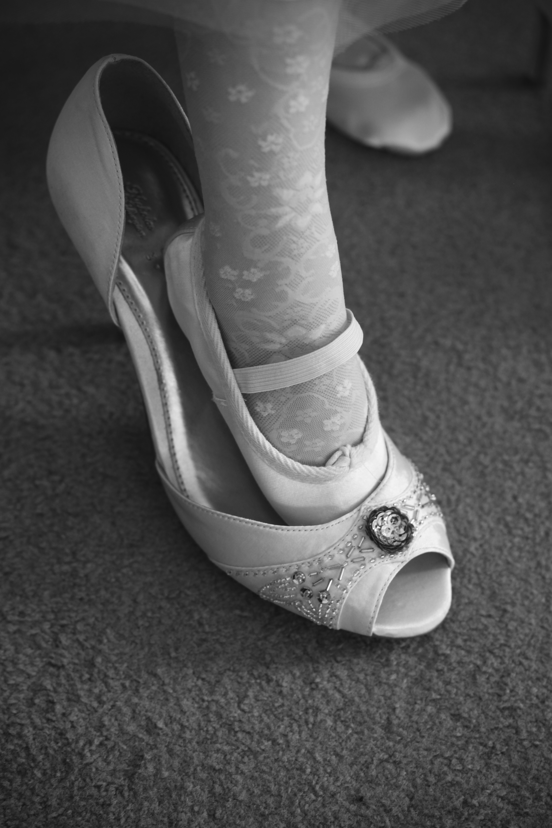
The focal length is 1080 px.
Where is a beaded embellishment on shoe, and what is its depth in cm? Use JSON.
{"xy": [347, 557], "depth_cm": 37.9}
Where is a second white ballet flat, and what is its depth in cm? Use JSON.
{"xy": [386, 99], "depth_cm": 61.7}
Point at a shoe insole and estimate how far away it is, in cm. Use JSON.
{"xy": [168, 341], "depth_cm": 42.6}
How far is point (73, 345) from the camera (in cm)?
49.7
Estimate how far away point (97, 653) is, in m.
0.394
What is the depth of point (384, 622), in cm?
38.8
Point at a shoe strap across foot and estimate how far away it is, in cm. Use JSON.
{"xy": [302, 363], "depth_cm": 37.1}
